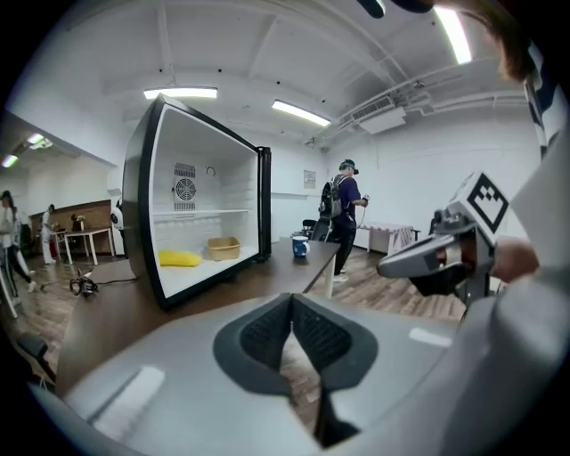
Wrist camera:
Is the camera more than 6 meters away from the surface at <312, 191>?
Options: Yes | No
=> No
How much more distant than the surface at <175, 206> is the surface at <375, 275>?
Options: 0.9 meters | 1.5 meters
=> 1.5 meters
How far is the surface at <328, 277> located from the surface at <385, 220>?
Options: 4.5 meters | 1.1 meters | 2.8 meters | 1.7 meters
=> 2.8 meters
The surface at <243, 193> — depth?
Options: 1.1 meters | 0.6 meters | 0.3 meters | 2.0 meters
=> 0.6 meters
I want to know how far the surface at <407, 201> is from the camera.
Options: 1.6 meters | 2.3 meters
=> 2.3 meters
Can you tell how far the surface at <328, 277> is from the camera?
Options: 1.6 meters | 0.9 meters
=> 0.9 meters
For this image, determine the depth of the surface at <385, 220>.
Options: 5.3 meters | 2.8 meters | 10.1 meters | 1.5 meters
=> 2.8 meters
